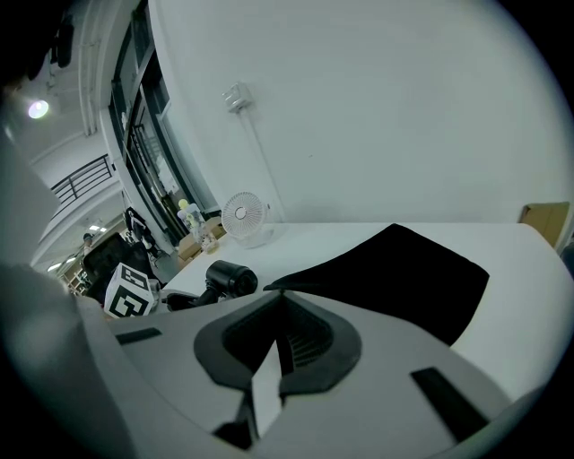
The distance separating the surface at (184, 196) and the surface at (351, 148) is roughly 182.0cm.
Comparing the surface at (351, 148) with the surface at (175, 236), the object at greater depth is the surface at (175, 236).
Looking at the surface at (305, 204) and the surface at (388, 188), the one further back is the surface at (305, 204).
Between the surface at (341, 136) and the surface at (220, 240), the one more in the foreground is the surface at (341, 136).
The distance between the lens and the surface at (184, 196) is 144.4cm.
